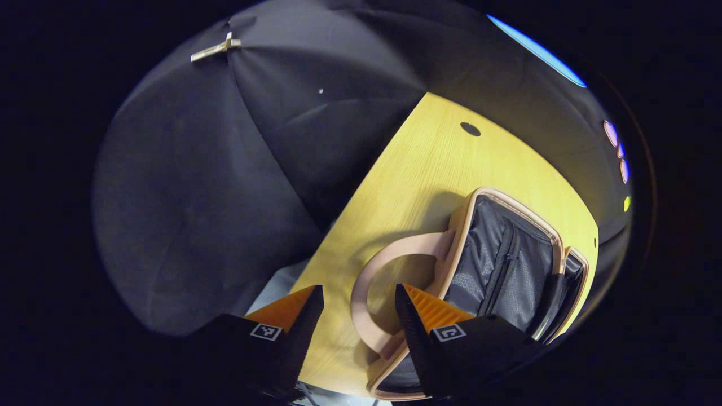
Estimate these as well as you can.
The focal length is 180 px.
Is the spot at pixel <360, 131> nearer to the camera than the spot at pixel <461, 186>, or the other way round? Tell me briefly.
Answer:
That would be the spot at pixel <461, 186>.
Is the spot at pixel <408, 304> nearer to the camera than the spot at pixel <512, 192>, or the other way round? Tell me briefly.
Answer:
That would be the spot at pixel <408, 304>.
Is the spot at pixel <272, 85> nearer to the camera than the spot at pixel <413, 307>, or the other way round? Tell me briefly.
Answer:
That would be the spot at pixel <413, 307>.
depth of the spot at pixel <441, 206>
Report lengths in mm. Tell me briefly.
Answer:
Around 242 millimetres.
